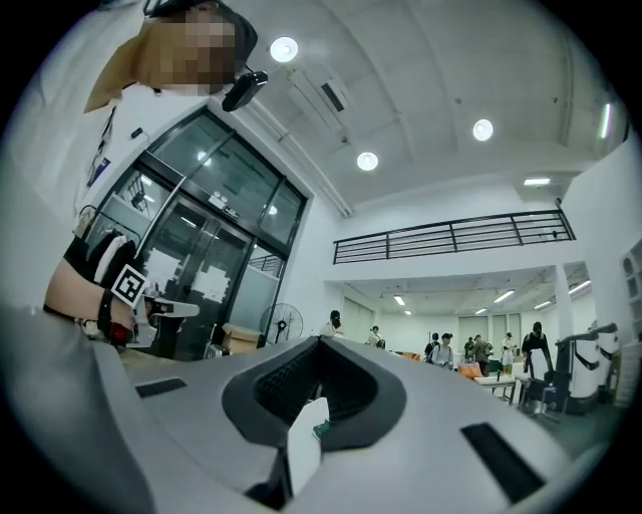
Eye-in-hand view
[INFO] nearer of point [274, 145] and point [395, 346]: Point [274, 145]
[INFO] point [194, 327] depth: 1.82 m
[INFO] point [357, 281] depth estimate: 3.61 m
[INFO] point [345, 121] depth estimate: 2.71 m
